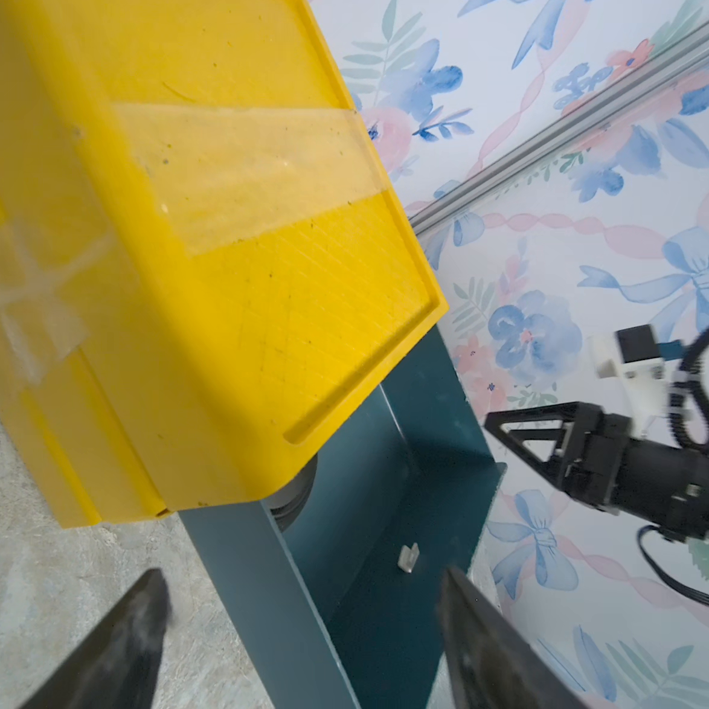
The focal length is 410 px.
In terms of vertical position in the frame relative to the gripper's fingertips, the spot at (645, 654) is further down.
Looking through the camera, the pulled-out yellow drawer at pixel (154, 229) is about 12.0 cm away.
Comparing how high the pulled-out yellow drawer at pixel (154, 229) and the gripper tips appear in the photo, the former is higher.
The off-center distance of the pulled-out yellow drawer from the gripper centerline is 4.5 cm to the left.
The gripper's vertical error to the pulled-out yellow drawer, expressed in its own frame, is 6.4 cm up.
